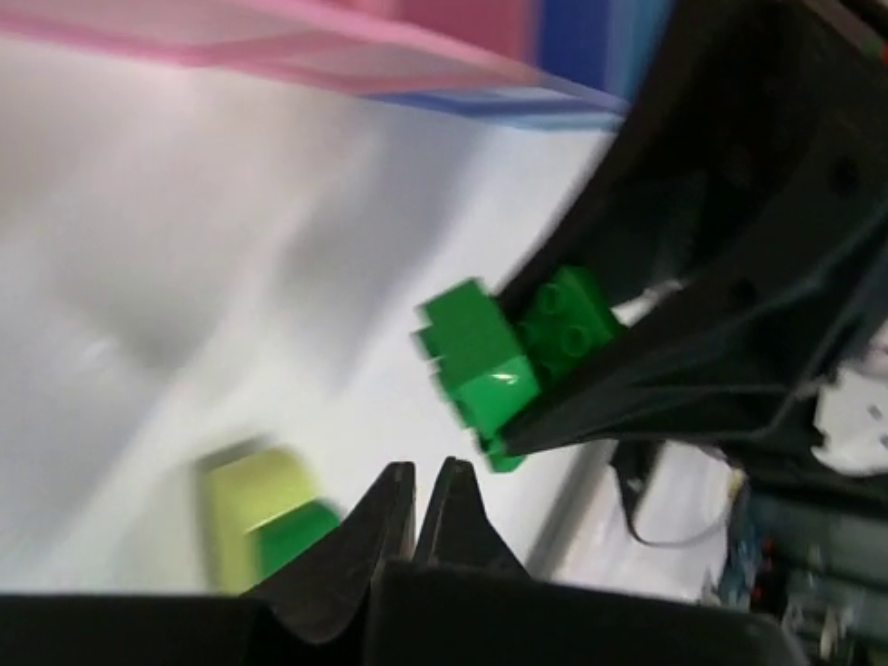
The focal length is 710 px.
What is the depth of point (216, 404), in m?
0.237
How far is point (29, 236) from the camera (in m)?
0.179
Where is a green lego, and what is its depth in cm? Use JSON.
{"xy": [485, 373], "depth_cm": 18.5}
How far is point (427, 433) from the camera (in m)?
0.347
